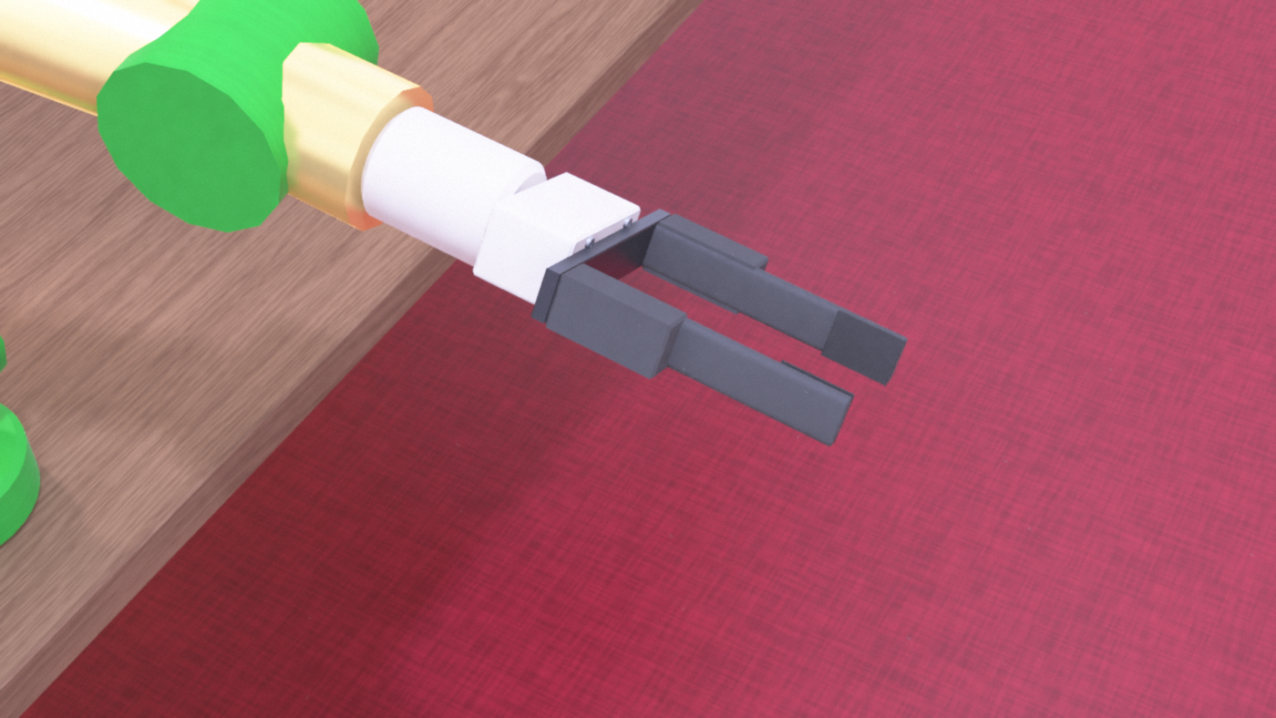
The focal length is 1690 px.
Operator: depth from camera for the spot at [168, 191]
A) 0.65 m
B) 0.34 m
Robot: A) 0.65 m
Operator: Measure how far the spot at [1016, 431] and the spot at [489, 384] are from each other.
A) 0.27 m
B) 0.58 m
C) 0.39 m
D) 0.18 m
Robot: B) 0.58 m
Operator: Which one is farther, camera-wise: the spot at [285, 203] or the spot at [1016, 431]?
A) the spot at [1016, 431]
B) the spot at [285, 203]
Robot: A) the spot at [1016, 431]
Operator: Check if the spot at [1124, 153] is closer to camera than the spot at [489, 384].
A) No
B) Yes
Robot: A) No
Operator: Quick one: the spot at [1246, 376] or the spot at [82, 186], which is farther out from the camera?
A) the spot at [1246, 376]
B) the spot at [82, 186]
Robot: A) the spot at [1246, 376]
